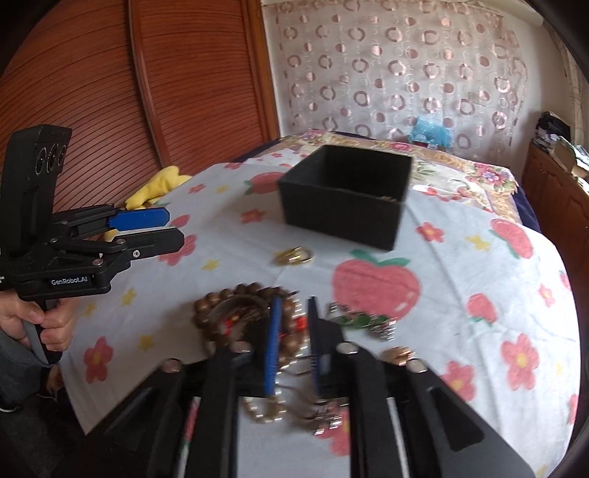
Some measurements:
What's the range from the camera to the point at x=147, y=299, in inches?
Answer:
About 8.0 inches.
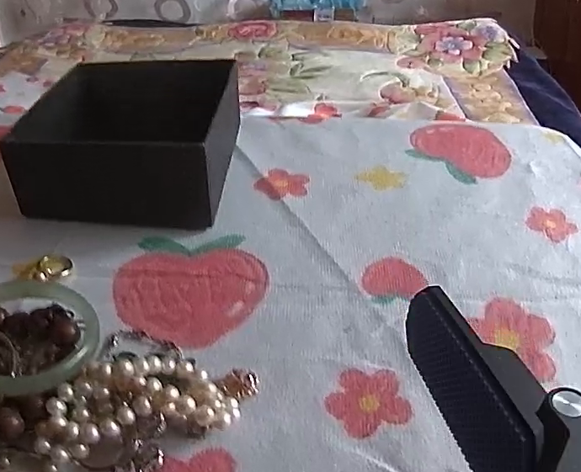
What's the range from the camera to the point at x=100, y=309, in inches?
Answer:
About 9.7 inches.
